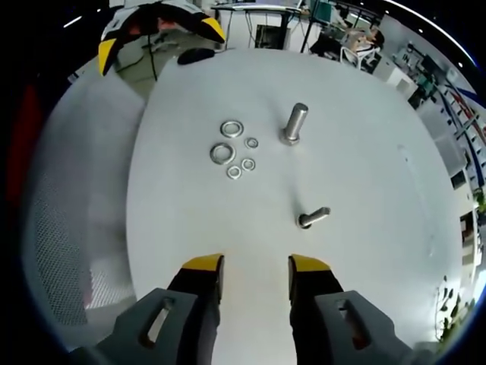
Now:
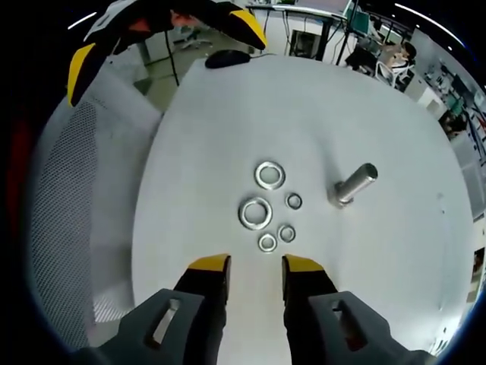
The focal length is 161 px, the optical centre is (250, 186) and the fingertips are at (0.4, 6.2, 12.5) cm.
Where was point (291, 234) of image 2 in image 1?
[252, 164]
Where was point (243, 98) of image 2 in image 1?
[209, 83]
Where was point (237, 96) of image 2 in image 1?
[205, 83]
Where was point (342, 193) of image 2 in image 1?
[288, 132]
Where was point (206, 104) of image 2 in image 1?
[181, 90]
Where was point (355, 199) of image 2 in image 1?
[300, 137]
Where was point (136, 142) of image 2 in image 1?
[125, 127]
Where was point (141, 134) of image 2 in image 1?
[129, 120]
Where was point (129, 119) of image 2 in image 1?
[119, 109]
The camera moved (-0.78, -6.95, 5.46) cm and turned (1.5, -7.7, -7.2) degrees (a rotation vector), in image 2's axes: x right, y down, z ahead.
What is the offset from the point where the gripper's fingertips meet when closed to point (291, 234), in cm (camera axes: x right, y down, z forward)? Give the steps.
Same point in image 1: (252, 164)
Lens distortion: small
With the camera's turn undone = (252, 164) rotated by (-1.5, 7.7, 7.2) degrees = (276, 170)
Shift in y = 170 - 234 = -64 px
Pixels from centre = 170 - 186 = -16 px
Depth = (focal length * move down - pixels from centre * move ahead) / shift = (161 * (-6.95) - (-16) * 5.46) / (-64) = (-1118.95 - (-87.36)) / (-64) = -1031.59 / (-64) = 16.1 cm
Right of the camera ≈ 4.3 cm
Down from the camera ≈ 5.1 cm
From the fingertips = (right, down, depth) - fingertips = (4.3, 5.1, 16.1) - (0.4, 6.2, 12.5) = (3.9, -1.1, 3.6) cm
Is that point where the fingertips would close? no
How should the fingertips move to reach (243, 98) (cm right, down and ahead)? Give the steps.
Same point in image 1: (209, 83)
Lens distortion: too large to triangulate
Depth ≈ 24.5 cm
Right of the camera ≈ -1.2 cm
Down from the camera ≈ -14.8 cm
From the fingertips = (right, down, depth) - fingertips = (-1.2, -14.8, 24.5) - (0.4, 6.2, 12.5) = (-1.6, -21.0, 12.0) cm
Is that point where the fingertips would close? no
